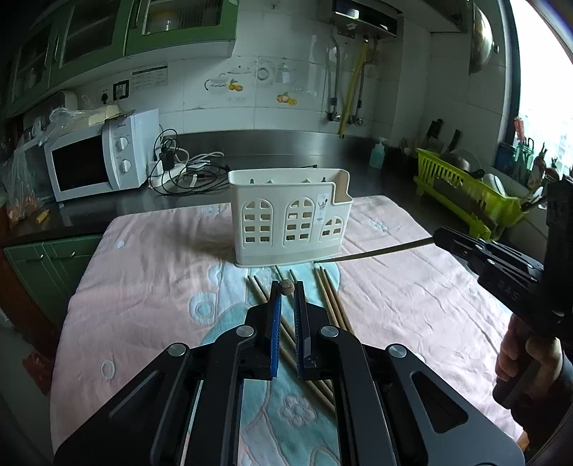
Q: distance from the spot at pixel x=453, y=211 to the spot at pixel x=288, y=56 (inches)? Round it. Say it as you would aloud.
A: Thirty-seven inches.
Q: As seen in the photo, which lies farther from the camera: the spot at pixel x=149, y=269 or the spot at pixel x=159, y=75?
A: The spot at pixel x=159, y=75.
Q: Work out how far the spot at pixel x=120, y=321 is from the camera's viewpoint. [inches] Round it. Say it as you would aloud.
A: Nine inches.
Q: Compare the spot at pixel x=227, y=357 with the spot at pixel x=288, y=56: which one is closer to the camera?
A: The spot at pixel x=227, y=357.
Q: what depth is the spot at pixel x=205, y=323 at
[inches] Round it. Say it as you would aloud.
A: Ten inches.
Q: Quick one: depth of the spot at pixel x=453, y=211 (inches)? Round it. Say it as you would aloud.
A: Twenty-five inches.
